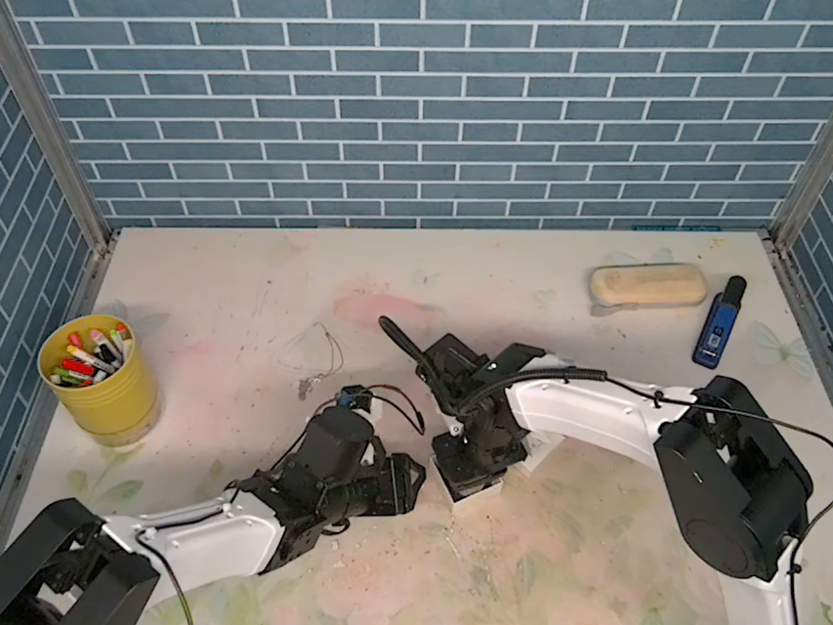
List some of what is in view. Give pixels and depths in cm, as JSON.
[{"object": "silver necklace", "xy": [304, 388], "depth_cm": 103.6}, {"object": "yellow cup", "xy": [121, 407], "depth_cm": 89.5}]
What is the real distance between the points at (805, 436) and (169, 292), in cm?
93.4
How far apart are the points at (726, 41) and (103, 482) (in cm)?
103.9
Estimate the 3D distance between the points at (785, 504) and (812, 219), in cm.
82.2
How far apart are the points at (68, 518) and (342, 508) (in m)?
0.321
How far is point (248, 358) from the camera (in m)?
1.074
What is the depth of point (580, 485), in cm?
95.2
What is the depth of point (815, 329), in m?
1.181
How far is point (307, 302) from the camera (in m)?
1.146
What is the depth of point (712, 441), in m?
0.584
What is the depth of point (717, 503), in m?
0.521
